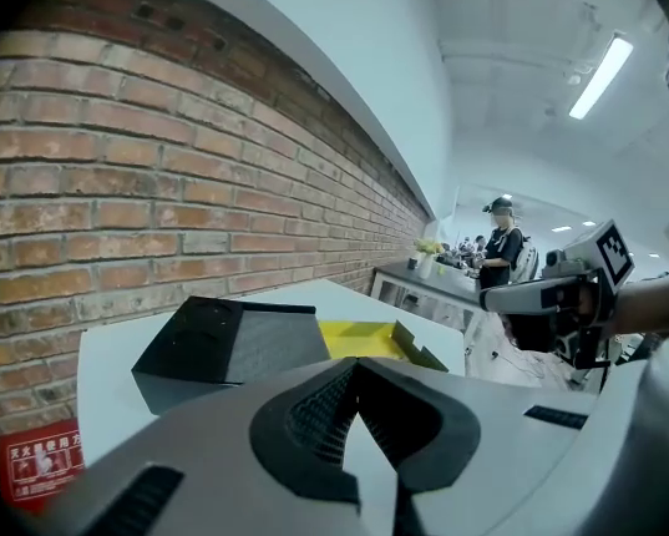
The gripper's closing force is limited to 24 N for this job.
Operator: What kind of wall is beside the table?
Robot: The wall beside the table is made of brick.
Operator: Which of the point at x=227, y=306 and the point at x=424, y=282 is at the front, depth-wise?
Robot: The point at x=227, y=306.
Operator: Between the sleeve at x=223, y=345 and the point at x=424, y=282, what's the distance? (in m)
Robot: 1.219 meters.
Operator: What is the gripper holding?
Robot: The gripper doesn't appear to be holding anything.
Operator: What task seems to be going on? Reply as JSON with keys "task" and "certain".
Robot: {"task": "handling a black box with a yellow interior using hand-held grippers", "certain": false}
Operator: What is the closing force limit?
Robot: The closing force limit is 24 N.
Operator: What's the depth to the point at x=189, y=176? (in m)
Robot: 0.332 meters.
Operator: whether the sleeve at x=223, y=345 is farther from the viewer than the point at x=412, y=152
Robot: No.
